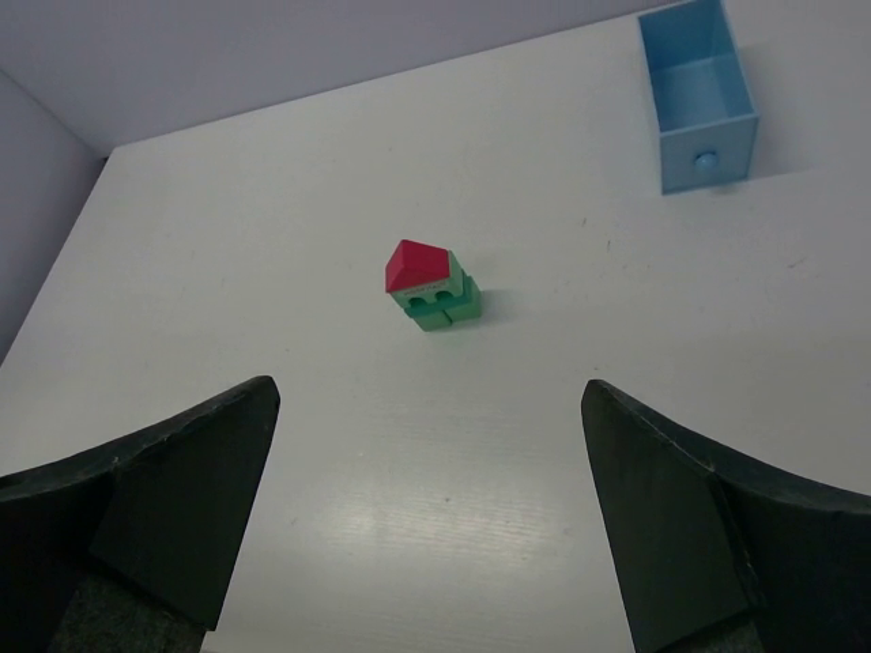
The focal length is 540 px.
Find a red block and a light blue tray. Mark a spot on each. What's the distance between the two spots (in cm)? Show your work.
Red block: at (418, 264), depth ≈ 43.7 cm
Light blue tray: at (717, 125), depth ≈ 41.6 cm
Gap in the image plane ≈ 26.0 cm
Depth gap = 43.7 - 41.6 = 2.1 cm
Distance = √(gap in the image plane² + depth gap²) = √(26.0² + 2.1²) = 26.1 cm
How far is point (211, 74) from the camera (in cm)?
75.6
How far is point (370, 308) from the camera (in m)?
0.553
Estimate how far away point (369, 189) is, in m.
0.637
